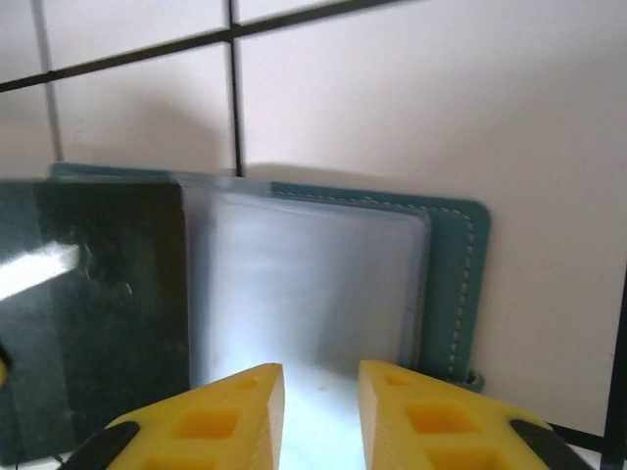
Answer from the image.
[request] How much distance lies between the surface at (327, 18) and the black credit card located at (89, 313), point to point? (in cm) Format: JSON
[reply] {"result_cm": 9.9}
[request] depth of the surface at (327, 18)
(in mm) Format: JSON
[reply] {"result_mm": 98}
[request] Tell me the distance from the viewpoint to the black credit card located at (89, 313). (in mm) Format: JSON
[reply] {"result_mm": 102}
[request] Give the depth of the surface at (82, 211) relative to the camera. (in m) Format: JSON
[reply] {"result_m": 0.097}
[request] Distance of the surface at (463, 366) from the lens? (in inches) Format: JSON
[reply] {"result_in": 3.6}
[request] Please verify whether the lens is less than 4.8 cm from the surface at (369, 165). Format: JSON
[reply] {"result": false}
